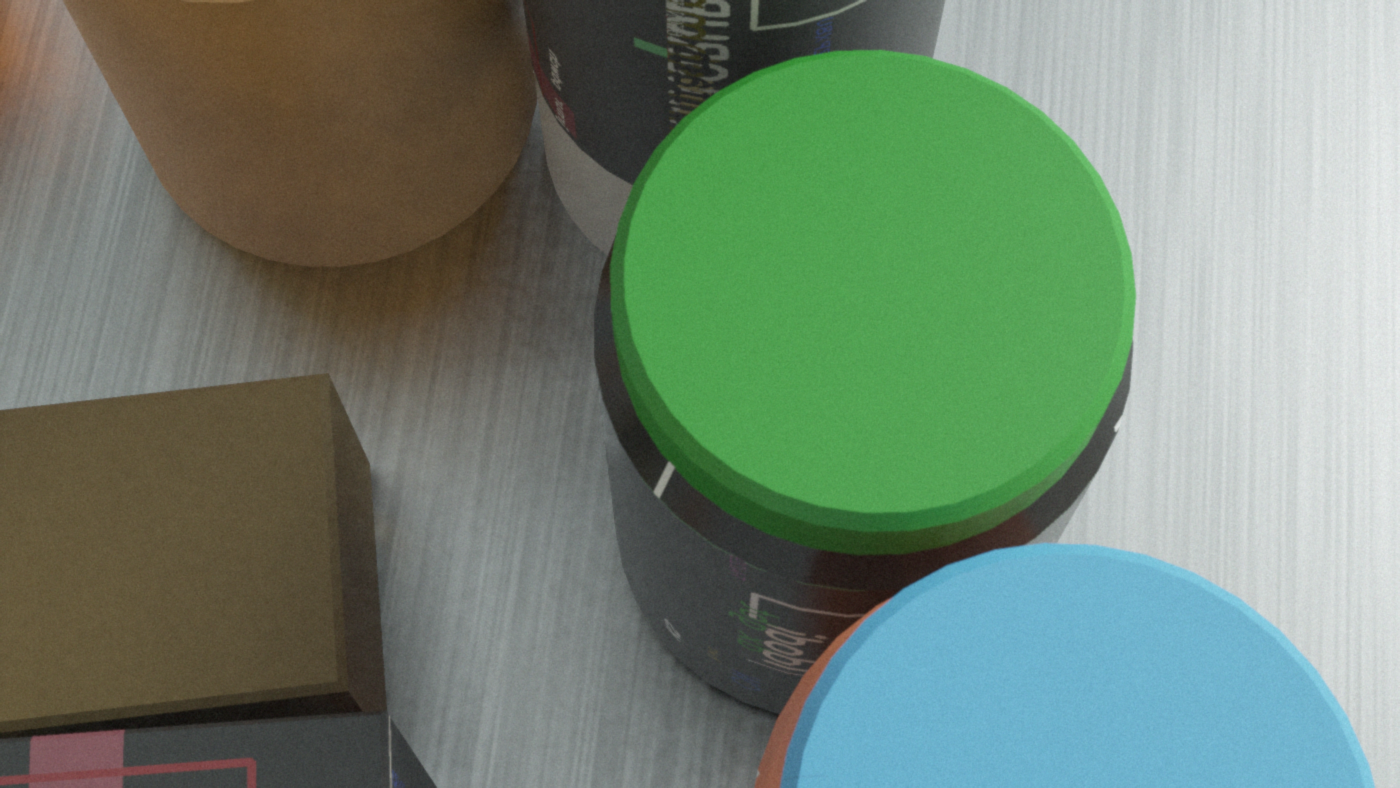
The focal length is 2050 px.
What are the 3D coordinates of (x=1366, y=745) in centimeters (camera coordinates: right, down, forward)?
(12.2, 6.4, 37.6)

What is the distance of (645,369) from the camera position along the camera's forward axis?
0.916 ft

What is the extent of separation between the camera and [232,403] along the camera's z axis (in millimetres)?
345

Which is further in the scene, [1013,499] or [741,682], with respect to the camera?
[741,682]

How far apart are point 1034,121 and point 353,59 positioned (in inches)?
4.60

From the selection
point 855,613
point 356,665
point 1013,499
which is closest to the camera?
point 1013,499

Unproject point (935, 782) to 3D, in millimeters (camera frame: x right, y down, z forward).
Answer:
(28, 47, 246)

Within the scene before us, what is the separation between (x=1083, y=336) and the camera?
0.922ft

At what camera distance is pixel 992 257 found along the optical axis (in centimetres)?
28.5

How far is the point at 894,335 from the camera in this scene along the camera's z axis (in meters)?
0.281

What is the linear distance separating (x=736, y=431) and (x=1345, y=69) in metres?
0.211

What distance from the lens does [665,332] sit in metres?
0.281

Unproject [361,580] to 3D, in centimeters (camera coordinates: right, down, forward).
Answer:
(-6.0, 3.3, 36.1)

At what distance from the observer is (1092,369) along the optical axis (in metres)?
0.279

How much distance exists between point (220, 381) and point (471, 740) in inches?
3.45

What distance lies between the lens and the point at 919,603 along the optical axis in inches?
10.00

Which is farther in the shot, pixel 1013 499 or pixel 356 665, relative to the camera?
pixel 356 665

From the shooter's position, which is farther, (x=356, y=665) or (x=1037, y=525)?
(x=356, y=665)

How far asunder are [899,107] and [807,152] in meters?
0.015

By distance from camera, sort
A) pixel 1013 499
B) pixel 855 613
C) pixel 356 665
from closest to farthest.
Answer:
pixel 1013 499 → pixel 855 613 → pixel 356 665

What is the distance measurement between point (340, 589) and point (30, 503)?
54 millimetres

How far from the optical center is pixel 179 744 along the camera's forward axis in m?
0.304

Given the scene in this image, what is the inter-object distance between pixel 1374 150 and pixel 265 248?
22.5cm
